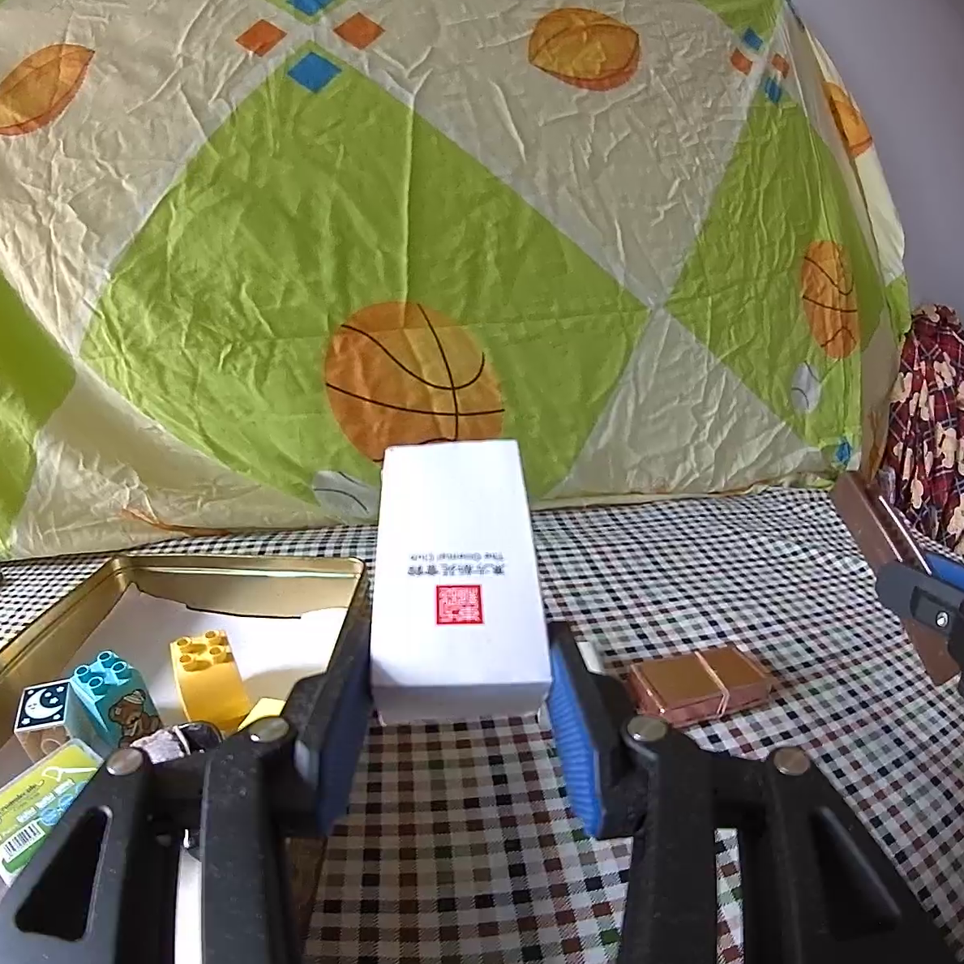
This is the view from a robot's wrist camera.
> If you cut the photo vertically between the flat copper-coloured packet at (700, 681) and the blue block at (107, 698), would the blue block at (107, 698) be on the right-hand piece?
No
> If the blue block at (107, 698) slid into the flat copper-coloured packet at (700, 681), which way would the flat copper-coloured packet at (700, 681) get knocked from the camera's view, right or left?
Right
